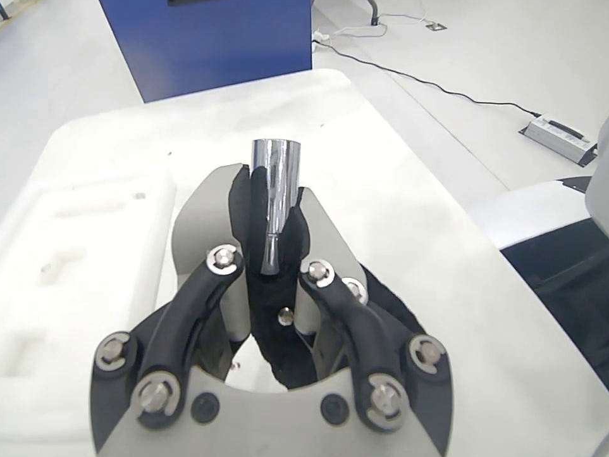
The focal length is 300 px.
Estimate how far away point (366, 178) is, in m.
0.408
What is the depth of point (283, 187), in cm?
11.1
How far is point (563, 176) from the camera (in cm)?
115.2
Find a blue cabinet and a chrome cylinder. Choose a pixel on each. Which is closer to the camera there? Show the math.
Blue cabinet: at (215, 14), depth ≈ 58.5 cm
Chrome cylinder: at (277, 175), depth ≈ 11.2 cm
Compare the depths: 11.2 < 58.5
Closer to the camera: chrome cylinder
